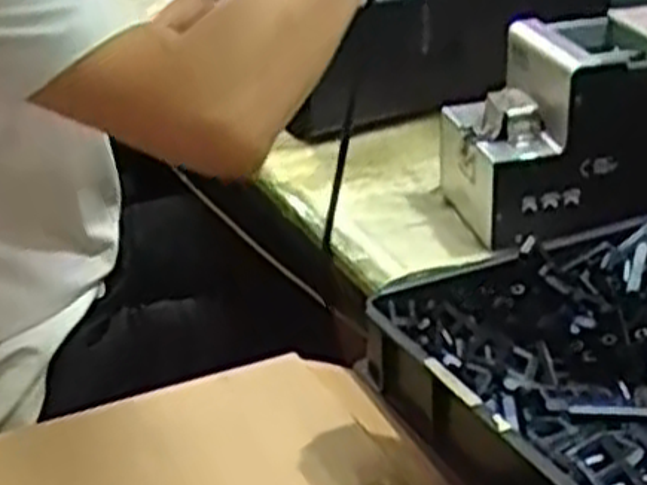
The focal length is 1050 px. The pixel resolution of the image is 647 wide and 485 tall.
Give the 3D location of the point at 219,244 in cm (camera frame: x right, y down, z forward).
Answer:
(-11.0, 0.2, 110.1)

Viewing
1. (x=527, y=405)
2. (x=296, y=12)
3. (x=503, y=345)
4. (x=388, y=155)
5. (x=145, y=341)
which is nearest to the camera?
(x=527, y=405)

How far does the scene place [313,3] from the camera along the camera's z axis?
0.723 metres

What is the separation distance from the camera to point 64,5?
2.301 feet

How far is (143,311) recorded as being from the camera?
1080 millimetres

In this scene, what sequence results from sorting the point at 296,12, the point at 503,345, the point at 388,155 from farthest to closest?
the point at 388,155
the point at 296,12
the point at 503,345

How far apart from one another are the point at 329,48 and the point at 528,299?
223mm

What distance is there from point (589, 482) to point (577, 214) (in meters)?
0.331

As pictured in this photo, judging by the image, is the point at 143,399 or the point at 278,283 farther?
the point at 278,283

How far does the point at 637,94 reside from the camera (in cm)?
77.5

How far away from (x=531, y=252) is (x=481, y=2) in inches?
18.33

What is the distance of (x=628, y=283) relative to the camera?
0.666 metres

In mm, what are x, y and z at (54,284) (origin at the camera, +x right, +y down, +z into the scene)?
(-260, 41, 996)

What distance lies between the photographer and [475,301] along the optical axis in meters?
0.670

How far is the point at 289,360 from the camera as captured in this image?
774mm

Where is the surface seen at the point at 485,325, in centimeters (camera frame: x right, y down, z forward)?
(10.0, 5.1, 65.9)

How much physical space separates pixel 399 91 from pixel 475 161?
219 millimetres

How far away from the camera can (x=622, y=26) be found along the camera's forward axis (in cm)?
83.7

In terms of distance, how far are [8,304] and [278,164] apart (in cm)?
28.8

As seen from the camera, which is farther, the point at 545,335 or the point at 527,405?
the point at 545,335

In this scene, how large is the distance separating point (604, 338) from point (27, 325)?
1.822 ft

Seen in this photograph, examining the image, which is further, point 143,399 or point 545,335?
point 143,399

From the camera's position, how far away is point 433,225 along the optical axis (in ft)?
2.838
